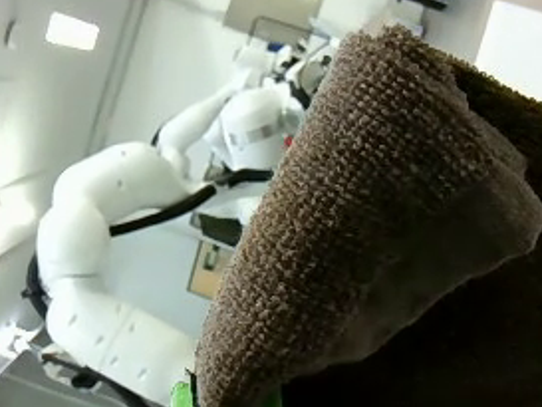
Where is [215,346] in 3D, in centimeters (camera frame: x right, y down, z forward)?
(-0.9, 2.5, 12.4)

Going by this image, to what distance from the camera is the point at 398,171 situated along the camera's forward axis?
0.376ft

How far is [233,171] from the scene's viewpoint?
127.1 centimetres

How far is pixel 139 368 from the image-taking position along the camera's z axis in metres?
0.992

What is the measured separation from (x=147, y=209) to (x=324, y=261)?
3.500ft

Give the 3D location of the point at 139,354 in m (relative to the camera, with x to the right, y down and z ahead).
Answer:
(-0.181, 0.212, 0.992)

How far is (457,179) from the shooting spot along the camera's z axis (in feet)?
0.377

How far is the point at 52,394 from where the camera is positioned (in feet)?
15.785

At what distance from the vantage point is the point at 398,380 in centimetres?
14.1

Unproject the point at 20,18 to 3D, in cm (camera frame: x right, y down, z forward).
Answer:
(-133.3, -100.2, 367.2)

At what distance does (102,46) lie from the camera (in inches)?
204.83

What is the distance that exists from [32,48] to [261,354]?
13.732 feet

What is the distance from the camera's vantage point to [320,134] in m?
0.117

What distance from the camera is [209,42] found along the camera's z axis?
596.6cm

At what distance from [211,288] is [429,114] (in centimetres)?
336.9
